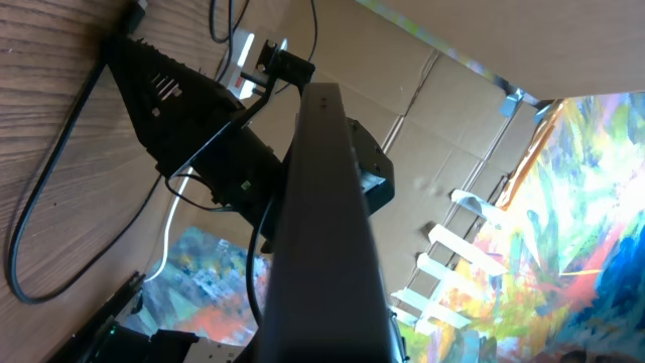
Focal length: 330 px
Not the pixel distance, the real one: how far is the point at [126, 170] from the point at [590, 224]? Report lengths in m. 1.405 m
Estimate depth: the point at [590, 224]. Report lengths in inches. 44.9 in
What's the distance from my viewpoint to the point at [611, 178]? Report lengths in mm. 1102 mm
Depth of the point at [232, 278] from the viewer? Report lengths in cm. 111.4 cm
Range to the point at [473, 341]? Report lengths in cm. 124.2 cm
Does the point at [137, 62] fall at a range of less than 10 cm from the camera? no
